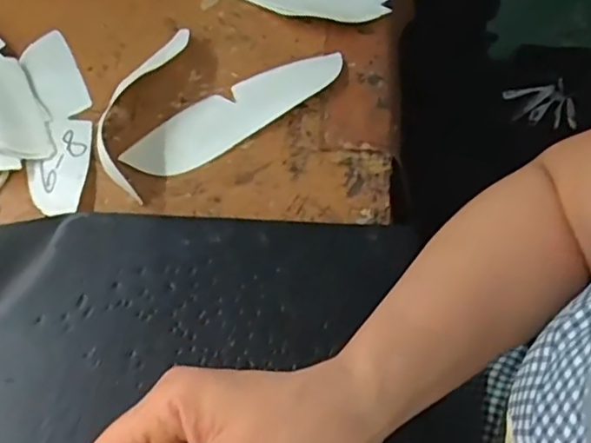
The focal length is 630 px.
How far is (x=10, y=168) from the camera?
48.8cm

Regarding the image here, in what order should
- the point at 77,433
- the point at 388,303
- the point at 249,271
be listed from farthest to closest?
the point at 249,271, the point at 77,433, the point at 388,303

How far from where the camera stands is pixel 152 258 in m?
0.440

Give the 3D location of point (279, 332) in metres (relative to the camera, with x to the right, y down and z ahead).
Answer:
(-0.011, 0.073, 0.416)

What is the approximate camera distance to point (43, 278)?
430 millimetres

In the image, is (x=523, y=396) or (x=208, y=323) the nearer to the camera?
(x=523, y=396)

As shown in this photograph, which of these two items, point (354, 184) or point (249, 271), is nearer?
point (249, 271)

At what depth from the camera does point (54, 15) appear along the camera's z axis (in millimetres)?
593

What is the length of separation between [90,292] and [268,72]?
0.774 feet

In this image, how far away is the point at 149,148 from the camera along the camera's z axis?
19.87 inches

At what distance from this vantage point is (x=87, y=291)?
1.402ft

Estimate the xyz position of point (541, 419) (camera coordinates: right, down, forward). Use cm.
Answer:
(10.3, 8.3, 26.6)

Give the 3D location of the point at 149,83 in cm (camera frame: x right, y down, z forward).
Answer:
(-12.5, -11.8, 54.0)

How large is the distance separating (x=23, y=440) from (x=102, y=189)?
191 millimetres

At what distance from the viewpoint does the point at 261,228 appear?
45.0cm

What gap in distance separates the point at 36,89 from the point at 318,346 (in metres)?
0.325

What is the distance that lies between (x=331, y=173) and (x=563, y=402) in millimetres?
279

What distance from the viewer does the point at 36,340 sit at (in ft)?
1.347

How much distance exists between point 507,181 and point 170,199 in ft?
0.810

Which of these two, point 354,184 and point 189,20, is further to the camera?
point 189,20

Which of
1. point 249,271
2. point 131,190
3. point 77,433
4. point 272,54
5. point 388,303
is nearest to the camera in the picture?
point 388,303

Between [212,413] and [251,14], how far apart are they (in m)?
0.411

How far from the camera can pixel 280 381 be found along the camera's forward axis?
0.926 feet
